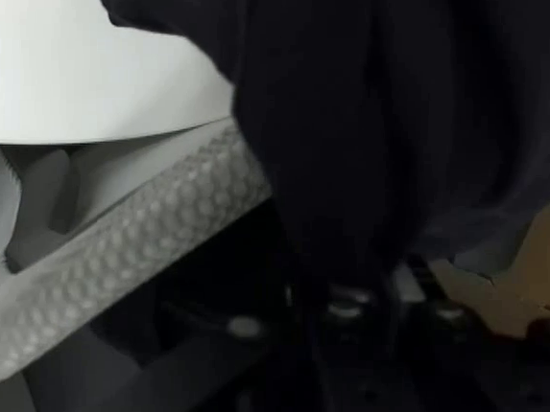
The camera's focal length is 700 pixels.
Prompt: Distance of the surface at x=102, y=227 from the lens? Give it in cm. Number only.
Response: 16.3

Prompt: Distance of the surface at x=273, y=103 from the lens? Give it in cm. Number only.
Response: 13.7

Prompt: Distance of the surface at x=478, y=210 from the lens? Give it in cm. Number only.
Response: 15.6

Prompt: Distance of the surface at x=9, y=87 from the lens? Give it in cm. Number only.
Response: 42.1

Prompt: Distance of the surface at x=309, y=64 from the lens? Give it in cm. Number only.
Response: 13.5

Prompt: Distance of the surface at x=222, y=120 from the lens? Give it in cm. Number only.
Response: 48.3

